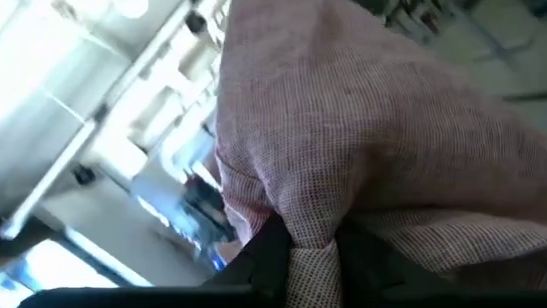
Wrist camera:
(1) Please tell me the depth of the spot at pixel (380, 96) as seen from the camera.
[a] 56 mm [b] 140 mm [c] 221 mm [d] 89 mm
Solution: d
(2) Where along the depth axis is the pink garment at (312, 255), counting from the camera?
[a] 122 mm [b] 46 mm [c] 199 mm [d] 75 mm
Solution: d
(3) Is it the spot at pixel (498, 77) or the spot at pixel (267, 225) that's closer to the camera?
[a] the spot at pixel (498, 77) [b] the spot at pixel (267, 225)
Solution: b
